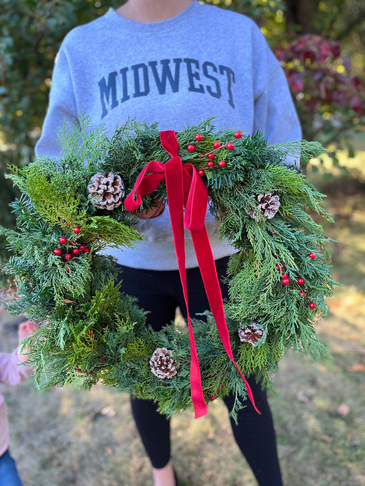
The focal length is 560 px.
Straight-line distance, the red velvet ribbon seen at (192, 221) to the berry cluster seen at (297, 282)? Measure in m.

About 0.215 m

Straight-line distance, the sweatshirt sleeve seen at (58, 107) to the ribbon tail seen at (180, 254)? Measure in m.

About 0.440 m

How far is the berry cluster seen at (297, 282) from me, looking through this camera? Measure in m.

About 0.994 m

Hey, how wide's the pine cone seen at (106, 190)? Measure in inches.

About 2.5 in

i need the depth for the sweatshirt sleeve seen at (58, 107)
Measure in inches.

About 46.9 in

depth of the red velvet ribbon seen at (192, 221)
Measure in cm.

About 97.7 cm

